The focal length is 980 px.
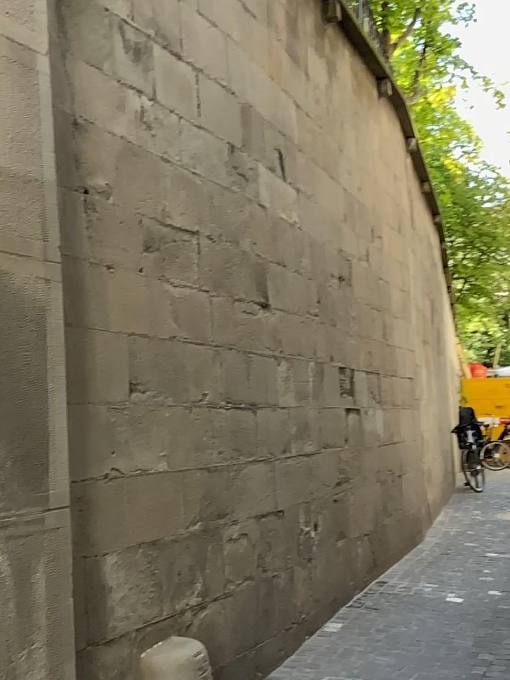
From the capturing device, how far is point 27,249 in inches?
137

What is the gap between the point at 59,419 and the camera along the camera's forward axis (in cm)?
352

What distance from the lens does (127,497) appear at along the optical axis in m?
4.11

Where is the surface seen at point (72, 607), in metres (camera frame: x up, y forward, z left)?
(-1.01, 3.67, 0.69)

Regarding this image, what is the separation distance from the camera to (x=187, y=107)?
194 inches

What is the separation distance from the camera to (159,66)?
469 centimetres

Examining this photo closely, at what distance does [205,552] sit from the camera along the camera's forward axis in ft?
15.4

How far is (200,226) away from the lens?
4.94m

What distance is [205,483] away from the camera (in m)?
4.76

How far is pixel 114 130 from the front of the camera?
4.24 m
